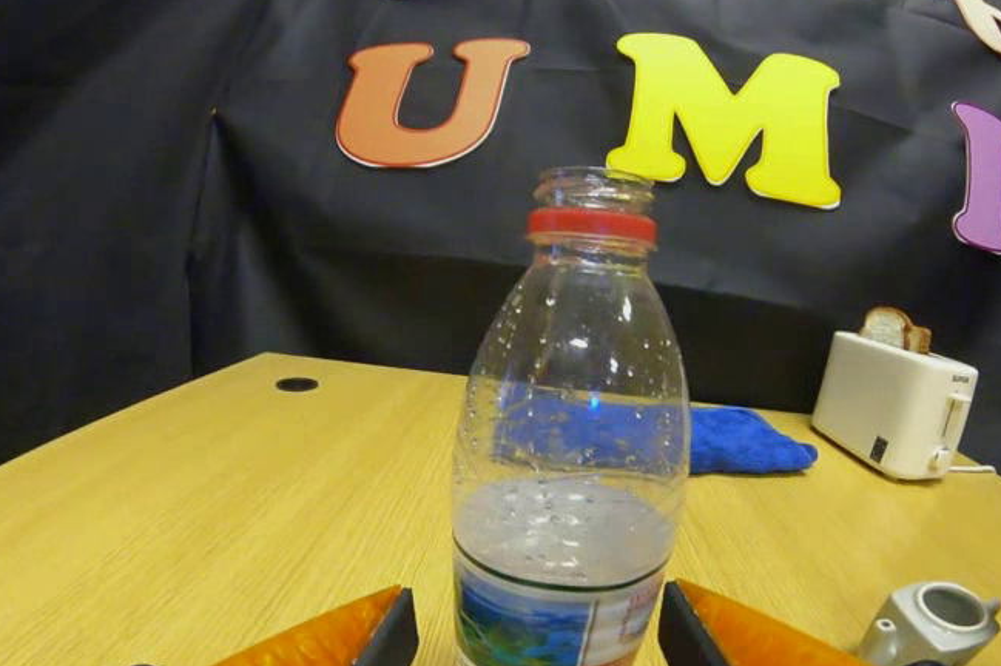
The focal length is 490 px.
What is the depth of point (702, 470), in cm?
41.6
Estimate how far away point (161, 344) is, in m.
0.58
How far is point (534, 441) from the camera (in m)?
0.10
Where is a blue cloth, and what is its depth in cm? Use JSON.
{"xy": [739, 446], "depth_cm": 42.8}
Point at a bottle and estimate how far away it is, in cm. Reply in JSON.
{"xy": [574, 407], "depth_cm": 9.8}
